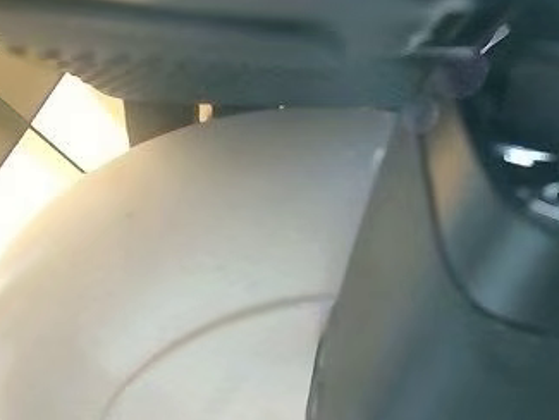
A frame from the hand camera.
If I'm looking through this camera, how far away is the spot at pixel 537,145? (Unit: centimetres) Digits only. 5.9
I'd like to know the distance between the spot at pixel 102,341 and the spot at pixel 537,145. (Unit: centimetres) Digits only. 7.6
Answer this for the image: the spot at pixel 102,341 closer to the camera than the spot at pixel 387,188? No
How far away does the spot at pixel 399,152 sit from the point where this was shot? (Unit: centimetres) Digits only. 6.6
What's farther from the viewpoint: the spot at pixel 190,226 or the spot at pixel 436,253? spot at pixel 190,226
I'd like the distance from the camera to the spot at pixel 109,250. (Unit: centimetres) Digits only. 8.5
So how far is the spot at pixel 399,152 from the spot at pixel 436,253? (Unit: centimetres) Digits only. 1.5
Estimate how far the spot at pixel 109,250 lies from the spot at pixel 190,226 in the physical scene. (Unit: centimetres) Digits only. 1.4
